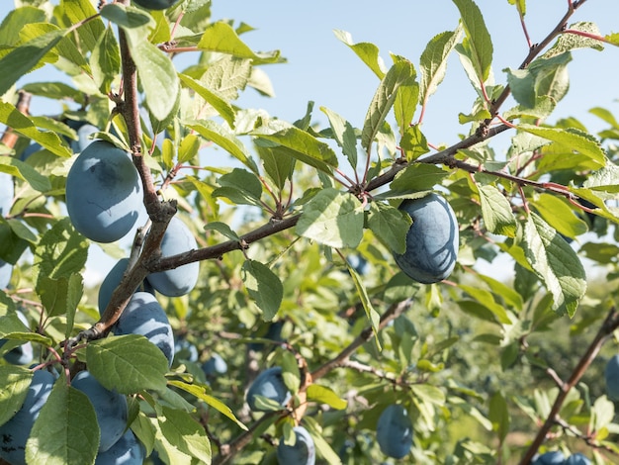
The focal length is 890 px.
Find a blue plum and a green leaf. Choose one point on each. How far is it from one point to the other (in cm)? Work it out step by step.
Blue plum: at (103, 193), depth ≈ 39.8 cm
Green leaf: at (554, 264), depth ≈ 39.7 cm
Gap across the image ≈ 20.4 cm
Depth gap = 39.8 - 39.7 = 0.1 cm
Total distance = sqrt(gap across the image^2 + depth gap^2) = sqrt(20.4^2 + 0.1^2) = 20.4 cm
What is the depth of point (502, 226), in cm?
39.8
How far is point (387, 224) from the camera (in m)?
0.372
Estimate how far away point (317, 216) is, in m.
0.339
